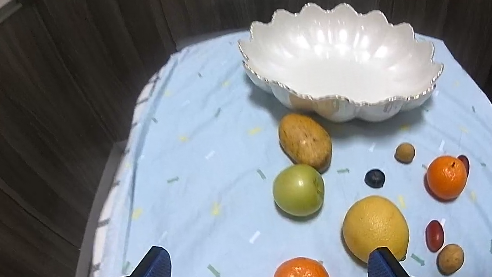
Suppose you stand behind the camera facing the same way. Which shoulder, left or right, is the white scalloped bowl at (343, 64) farther from?
left

The white scalloped bowl at (343, 64) sits toward which compass direction, east or west, if this photo was taken with the camera level and looking north?
east

